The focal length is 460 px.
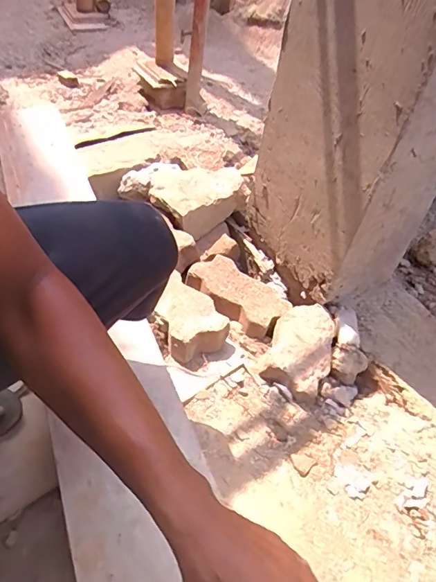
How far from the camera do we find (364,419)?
783 mm

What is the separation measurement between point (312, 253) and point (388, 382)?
0.268m

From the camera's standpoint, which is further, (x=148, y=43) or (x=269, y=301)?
(x=148, y=43)

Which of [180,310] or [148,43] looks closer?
[180,310]

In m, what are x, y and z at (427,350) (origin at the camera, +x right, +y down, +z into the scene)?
(0.387, 0.109, 0.850)

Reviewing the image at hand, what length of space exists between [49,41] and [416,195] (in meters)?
1.417

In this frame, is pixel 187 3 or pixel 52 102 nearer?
pixel 187 3

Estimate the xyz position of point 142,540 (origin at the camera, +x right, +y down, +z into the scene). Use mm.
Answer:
(-84, 278, 512)

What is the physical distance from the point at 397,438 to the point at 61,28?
171.0cm

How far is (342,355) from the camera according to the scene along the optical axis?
832mm

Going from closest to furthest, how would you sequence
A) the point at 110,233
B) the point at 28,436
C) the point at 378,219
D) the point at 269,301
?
the point at 110,233
the point at 28,436
the point at 378,219
the point at 269,301

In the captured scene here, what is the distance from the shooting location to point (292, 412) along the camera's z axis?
769mm

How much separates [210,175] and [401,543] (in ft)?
2.527

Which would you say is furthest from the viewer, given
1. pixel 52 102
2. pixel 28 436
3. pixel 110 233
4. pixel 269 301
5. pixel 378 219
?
pixel 52 102

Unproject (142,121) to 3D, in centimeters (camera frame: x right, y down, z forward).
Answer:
(-20.6, -46.5, 126.4)

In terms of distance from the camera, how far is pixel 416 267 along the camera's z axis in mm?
1003

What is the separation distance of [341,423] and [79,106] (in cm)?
111.4

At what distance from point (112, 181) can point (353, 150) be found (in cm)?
59.1

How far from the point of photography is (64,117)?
1.238m

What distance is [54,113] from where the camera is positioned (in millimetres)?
1256

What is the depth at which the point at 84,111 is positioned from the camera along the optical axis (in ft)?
4.259

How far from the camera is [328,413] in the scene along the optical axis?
0.790 m

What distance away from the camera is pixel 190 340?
2.590 feet
